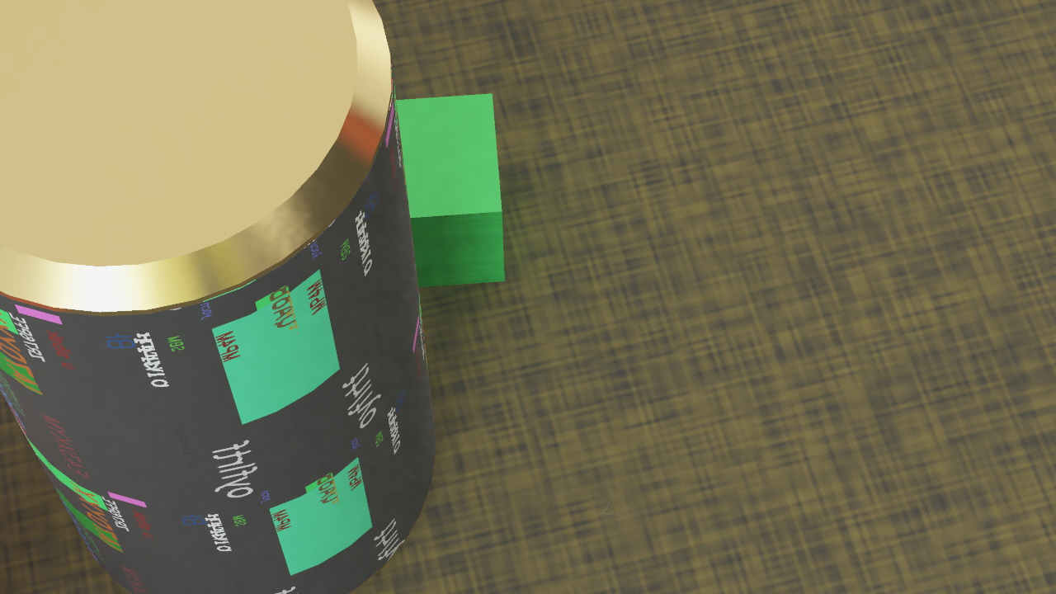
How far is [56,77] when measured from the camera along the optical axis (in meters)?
0.25

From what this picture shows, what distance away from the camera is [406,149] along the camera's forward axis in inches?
14.11

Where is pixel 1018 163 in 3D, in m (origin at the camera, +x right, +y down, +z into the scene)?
(0.096, -0.026, 0.386)

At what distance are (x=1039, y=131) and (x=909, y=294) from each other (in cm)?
4.7

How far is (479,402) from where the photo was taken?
36.2 cm

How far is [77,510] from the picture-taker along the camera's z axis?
313 mm

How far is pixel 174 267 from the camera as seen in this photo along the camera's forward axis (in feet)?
0.78

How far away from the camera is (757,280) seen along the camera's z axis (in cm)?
37.4

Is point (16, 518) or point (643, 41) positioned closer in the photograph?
point (16, 518)

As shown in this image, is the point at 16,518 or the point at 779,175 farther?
the point at 779,175

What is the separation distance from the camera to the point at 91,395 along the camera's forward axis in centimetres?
25.9

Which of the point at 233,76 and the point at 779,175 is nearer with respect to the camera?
the point at 233,76

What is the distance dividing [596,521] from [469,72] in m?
0.10

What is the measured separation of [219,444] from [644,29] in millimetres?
164

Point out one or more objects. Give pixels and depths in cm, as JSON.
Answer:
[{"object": "block", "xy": [453, 189], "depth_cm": 35.4}]

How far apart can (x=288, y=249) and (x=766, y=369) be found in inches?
5.72

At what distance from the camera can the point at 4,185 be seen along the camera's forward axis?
242 mm

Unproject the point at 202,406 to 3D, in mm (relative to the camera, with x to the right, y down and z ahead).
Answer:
(-43, 15, 262)
